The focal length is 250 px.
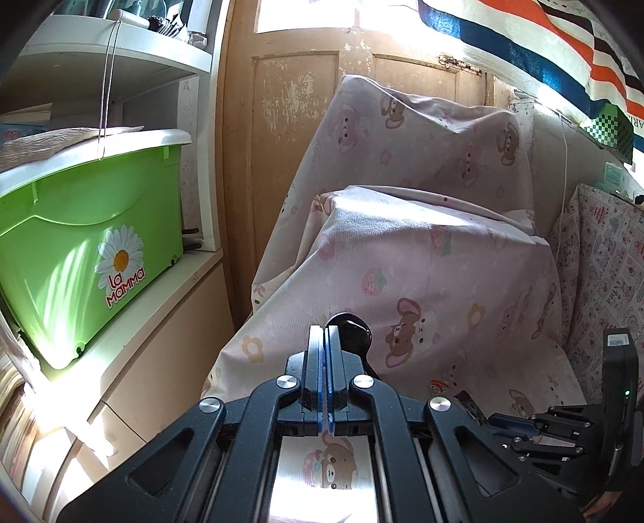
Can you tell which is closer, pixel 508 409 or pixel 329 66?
pixel 508 409

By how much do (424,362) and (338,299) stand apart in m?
0.146

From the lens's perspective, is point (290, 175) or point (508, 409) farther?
point (290, 175)

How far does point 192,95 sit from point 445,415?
664mm

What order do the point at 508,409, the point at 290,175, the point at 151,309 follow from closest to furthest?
the point at 508,409, the point at 151,309, the point at 290,175

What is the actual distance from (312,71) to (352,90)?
9.25 inches

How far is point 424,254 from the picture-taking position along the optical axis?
0.765ft

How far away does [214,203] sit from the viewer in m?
0.502

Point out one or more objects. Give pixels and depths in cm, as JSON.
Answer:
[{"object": "black spoon", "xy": [349, 327], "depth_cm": 13.2}, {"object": "pink sheet", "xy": [423, 258], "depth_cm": 23.5}]

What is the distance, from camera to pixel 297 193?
364 millimetres

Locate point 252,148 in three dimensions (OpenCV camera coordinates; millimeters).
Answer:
(-186, -327, 598)

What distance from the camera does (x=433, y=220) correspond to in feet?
0.768

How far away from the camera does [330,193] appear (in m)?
0.281

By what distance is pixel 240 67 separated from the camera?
0.481 meters

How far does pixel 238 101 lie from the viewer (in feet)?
1.746

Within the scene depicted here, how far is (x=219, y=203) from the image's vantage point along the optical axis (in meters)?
0.649

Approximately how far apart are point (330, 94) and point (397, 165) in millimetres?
315

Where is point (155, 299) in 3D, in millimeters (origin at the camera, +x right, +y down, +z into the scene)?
(-291, 54, 364)
